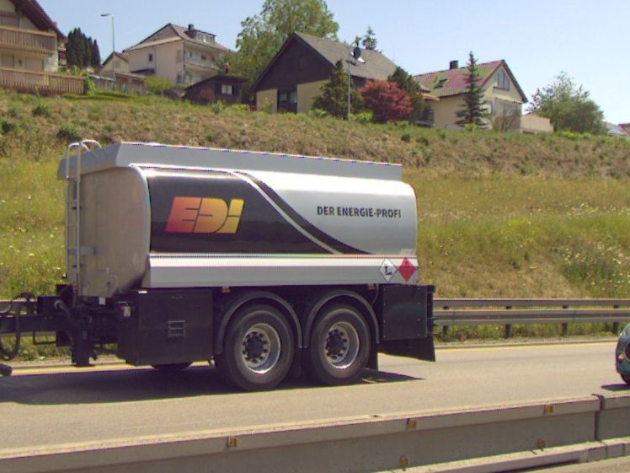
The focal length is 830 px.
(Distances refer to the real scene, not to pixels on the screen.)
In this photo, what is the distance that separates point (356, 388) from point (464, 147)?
47286 mm

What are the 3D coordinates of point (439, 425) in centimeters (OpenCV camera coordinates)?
(89, 133, 625)

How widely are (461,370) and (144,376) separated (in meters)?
4.63

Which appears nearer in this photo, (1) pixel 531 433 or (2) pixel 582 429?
(1) pixel 531 433

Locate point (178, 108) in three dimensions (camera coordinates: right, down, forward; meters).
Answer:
(-7.66, -6.87, 46.07)

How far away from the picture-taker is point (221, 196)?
32.7ft

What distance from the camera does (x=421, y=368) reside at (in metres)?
12.5

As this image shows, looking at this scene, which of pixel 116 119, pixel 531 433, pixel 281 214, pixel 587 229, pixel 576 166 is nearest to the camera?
pixel 531 433

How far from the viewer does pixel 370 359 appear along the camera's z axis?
11401 millimetres

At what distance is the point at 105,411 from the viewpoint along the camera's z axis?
7966 millimetres

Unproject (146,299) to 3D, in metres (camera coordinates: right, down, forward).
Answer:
(-2.16, 0.78, 10.39)

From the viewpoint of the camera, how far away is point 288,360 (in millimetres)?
10652

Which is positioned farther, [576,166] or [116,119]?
[576,166]

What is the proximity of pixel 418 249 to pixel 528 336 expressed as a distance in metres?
7.43

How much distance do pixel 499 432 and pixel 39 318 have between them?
4.82m

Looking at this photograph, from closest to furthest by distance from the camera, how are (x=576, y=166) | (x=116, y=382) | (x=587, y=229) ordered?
(x=116, y=382), (x=587, y=229), (x=576, y=166)

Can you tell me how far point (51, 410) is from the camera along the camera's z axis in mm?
7866

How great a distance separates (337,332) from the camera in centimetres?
1111

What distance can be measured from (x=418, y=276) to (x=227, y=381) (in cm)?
330

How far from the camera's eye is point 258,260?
10285 mm

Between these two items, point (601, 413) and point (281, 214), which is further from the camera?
point (281, 214)

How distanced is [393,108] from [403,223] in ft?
191

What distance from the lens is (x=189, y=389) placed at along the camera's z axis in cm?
950
